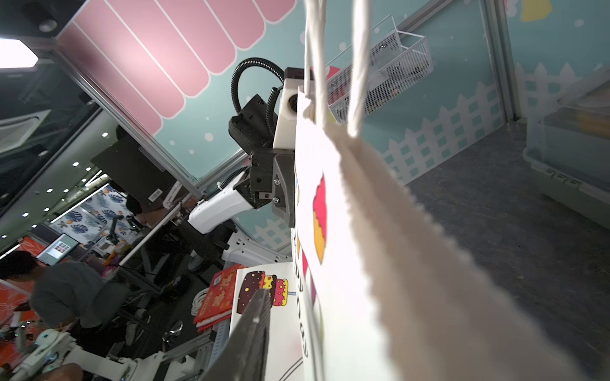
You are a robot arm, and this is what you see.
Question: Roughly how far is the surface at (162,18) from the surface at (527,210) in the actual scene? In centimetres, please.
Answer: ~100 centimetres

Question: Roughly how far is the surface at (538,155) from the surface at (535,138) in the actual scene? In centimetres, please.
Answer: ~4 centimetres

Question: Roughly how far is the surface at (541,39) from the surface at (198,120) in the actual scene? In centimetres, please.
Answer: ~95 centimetres

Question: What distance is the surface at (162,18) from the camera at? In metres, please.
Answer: ~0.56 metres

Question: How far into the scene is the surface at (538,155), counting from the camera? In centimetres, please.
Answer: ~42 centimetres

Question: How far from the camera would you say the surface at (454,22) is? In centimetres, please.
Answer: ~59 centimetres

